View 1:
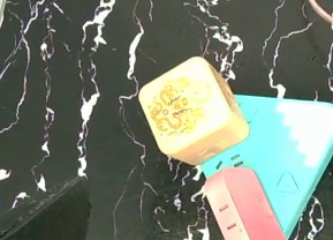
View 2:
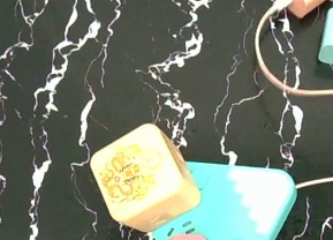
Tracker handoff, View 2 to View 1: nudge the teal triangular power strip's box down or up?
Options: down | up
up
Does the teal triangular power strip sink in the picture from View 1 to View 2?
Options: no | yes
yes
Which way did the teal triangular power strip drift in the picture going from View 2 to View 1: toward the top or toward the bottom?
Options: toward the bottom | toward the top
toward the top
